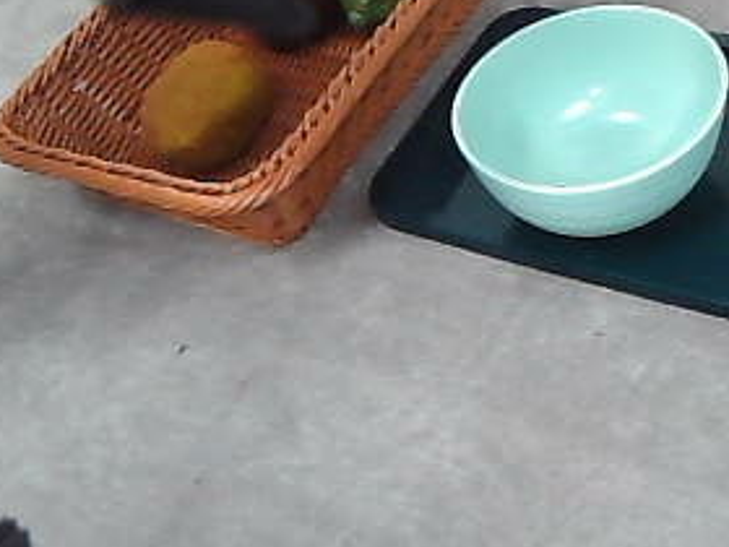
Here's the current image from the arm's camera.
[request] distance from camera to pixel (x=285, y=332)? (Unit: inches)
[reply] 21.4 in
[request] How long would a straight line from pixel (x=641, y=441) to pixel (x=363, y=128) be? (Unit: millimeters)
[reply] 230 mm
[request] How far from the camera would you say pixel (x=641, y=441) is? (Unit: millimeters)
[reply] 448 mm
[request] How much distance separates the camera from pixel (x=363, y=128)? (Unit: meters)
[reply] 0.596 m
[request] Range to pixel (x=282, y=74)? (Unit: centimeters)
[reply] 65.6 cm
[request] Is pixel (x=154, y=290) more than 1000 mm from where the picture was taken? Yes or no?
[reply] No
